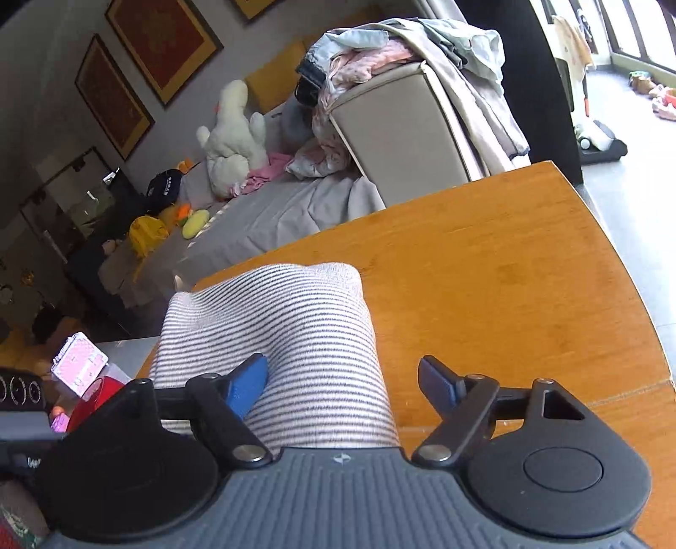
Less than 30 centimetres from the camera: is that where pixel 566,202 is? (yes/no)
Yes
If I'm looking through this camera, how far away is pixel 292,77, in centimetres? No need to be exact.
124 centimetres
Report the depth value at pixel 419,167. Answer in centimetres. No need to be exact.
64 centimetres
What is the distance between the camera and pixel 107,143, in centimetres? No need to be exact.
211 centimetres
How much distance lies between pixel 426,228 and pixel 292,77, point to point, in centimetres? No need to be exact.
136 centimetres
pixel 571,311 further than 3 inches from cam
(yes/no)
Yes
